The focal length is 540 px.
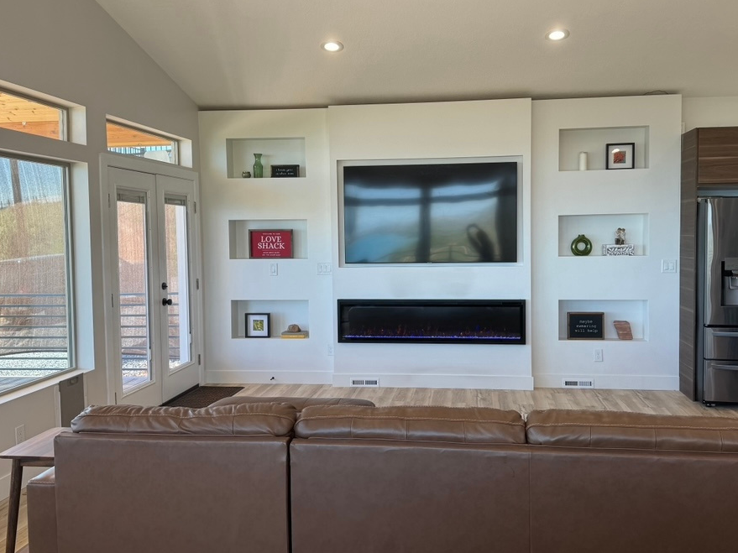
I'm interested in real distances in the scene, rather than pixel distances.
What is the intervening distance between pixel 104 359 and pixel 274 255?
1.91 meters

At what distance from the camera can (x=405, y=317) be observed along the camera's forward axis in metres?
5.06

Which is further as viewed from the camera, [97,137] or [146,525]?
[97,137]

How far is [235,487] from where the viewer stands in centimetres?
176

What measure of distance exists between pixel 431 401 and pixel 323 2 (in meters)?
3.24

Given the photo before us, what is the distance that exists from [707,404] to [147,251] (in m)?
4.83

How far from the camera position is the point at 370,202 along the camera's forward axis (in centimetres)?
508

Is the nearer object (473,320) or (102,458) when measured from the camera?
(102,458)

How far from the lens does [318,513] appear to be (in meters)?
1.72

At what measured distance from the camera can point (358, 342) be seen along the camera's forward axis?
202 inches

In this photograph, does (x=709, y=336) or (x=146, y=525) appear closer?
(x=146, y=525)

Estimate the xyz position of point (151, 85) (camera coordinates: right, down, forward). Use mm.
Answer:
(-1793, -1588, 4507)

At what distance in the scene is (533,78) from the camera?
4510 mm

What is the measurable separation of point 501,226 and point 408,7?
2.08m

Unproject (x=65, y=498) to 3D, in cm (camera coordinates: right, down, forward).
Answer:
(-101, 74, 187)

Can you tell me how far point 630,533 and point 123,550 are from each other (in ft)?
5.28

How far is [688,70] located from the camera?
14.0ft

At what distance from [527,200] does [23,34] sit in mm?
3885

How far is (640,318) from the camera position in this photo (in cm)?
499

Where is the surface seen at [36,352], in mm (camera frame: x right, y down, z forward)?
(-2129, 482, 3588)

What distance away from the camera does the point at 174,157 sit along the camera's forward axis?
514 cm

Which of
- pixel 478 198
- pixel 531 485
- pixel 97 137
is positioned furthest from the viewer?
pixel 478 198

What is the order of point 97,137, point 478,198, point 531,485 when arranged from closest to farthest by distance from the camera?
point 531,485 → point 97,137 → point 478,198
